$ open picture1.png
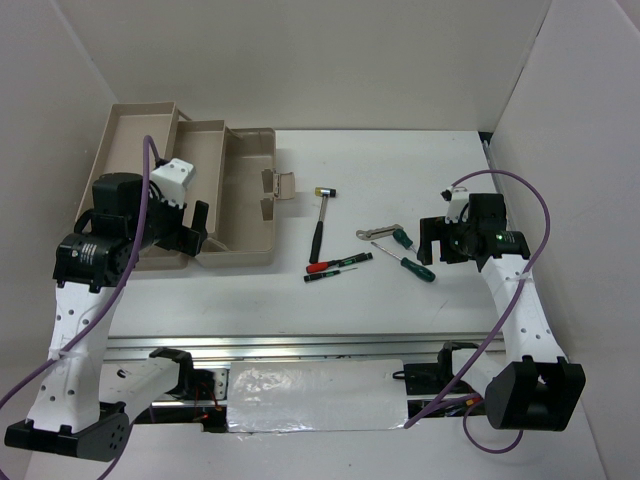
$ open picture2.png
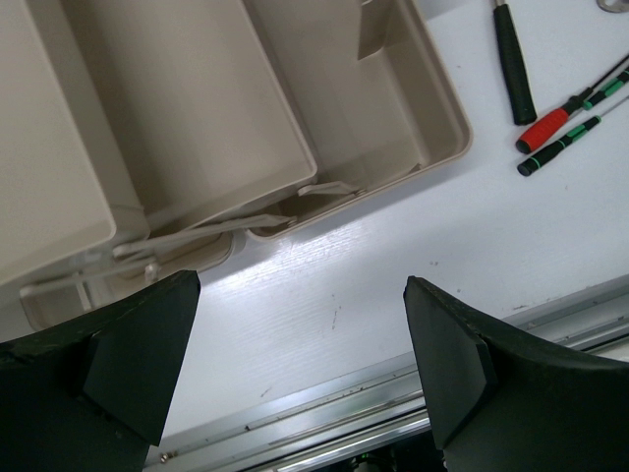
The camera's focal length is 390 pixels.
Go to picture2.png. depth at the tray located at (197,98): 319 mm
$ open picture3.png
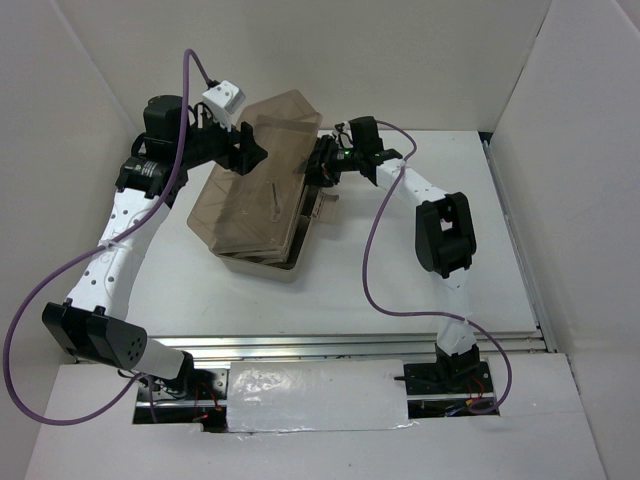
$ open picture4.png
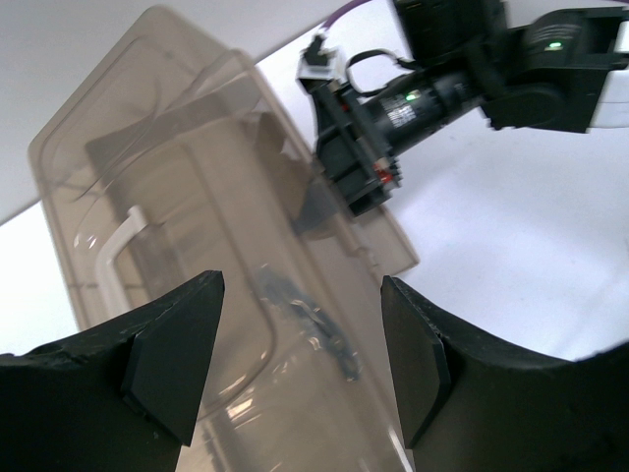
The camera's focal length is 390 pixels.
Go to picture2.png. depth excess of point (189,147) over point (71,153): 62 mm
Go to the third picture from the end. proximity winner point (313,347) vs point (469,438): Point (469,438)
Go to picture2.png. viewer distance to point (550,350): 77 mm
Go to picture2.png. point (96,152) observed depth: 245 mm
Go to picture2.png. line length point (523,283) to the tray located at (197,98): 379 mm
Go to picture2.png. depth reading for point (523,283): 420 mm
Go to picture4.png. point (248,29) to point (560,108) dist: 462 mm
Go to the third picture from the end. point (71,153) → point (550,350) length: 290 mm
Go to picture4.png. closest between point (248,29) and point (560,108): Point (560,108)
